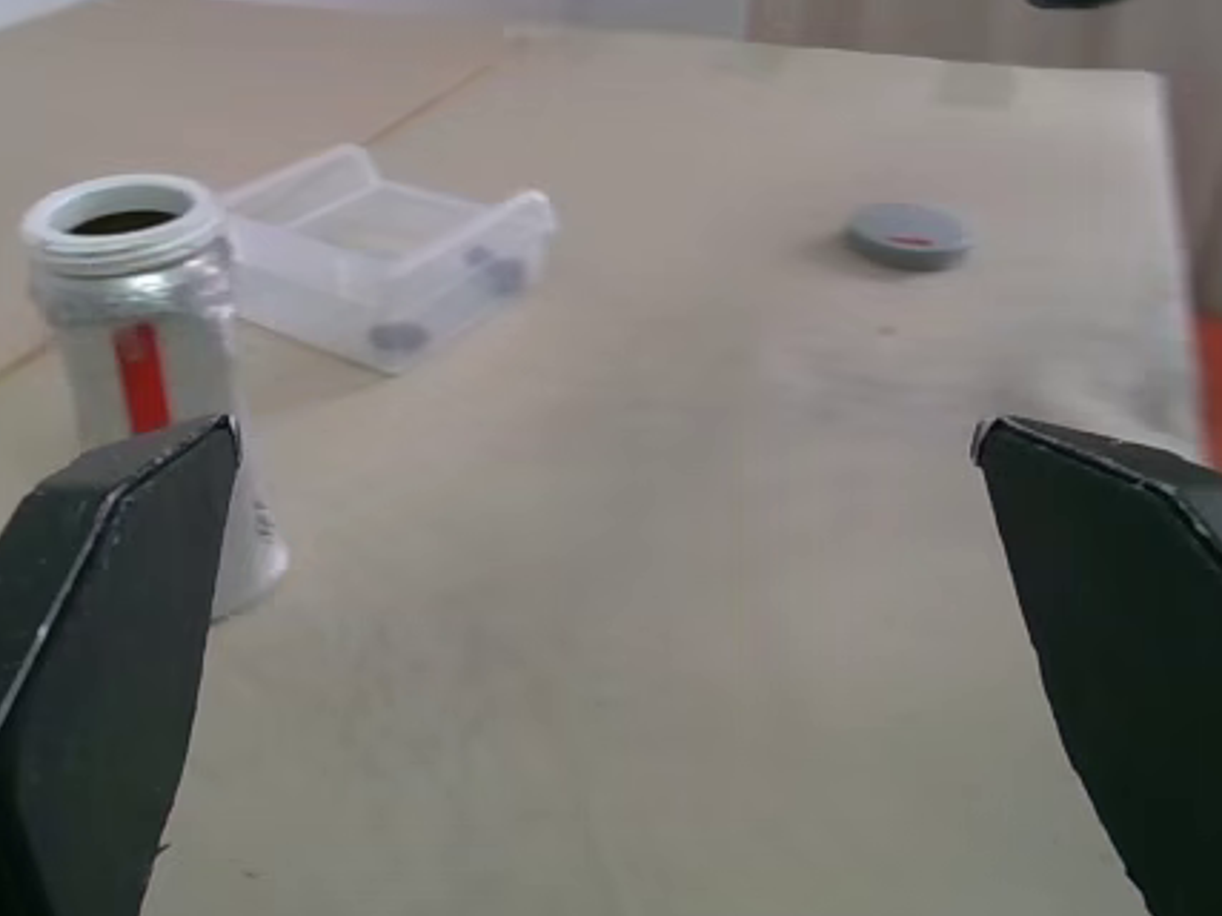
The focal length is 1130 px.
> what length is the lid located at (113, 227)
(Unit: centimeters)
4.4 cm
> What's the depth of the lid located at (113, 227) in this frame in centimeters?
26.8 cm
